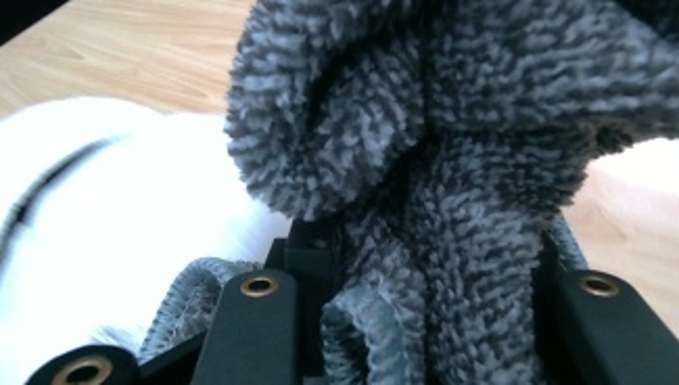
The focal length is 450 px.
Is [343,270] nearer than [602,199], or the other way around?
[343,270]

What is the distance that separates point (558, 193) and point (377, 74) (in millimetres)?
32

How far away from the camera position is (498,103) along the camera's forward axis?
0.059 metres

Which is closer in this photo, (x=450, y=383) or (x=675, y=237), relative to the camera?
(x=450, y=383)

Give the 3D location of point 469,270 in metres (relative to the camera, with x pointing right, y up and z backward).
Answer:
(0.019, -0.012, -0.066)

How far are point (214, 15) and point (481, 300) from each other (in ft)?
1.551

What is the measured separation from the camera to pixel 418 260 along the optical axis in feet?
0.241

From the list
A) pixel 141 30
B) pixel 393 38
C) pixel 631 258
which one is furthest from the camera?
pixel 141 30

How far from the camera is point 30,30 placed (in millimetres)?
526

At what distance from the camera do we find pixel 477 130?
0.064 meters

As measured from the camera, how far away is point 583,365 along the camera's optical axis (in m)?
0.058

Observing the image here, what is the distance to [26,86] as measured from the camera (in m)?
0.455

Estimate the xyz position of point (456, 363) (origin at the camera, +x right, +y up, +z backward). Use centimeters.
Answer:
(1.7, -2.5, -6.6)

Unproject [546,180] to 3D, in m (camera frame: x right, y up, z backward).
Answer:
(0.030, 0.002, -0.064)

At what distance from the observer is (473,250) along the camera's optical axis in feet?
0.217

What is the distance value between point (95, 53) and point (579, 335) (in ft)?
1.701

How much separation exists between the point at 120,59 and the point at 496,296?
0.475 metres

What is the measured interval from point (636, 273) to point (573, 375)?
0.202 meters

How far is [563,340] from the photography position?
66 mm

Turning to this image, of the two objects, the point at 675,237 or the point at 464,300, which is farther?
the point at 675,237

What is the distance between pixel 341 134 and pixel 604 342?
0.045 metres

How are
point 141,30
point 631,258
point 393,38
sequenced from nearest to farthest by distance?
point 393,38 → point 631,258 → point 141,30

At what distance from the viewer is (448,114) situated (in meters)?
0.064
